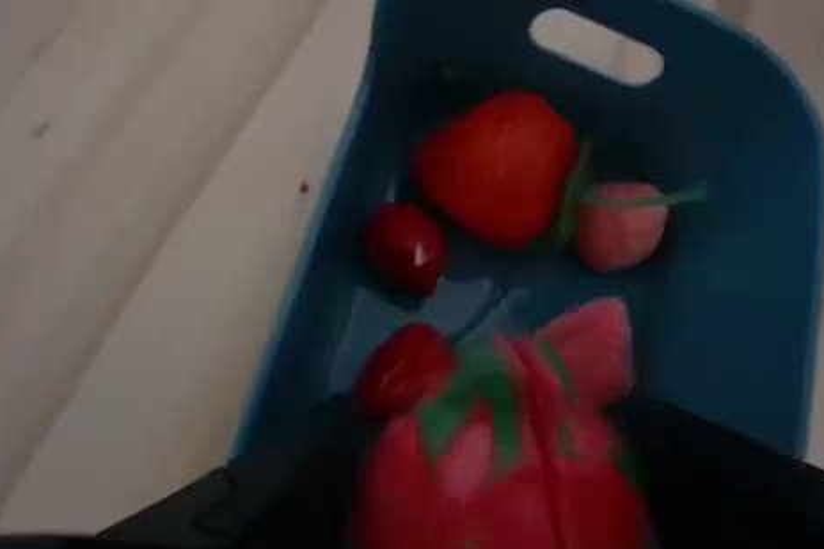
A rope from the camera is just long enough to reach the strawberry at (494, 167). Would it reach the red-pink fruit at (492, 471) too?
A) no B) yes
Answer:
B
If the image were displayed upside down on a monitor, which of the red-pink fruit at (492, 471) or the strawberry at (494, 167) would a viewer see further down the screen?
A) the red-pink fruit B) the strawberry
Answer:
B
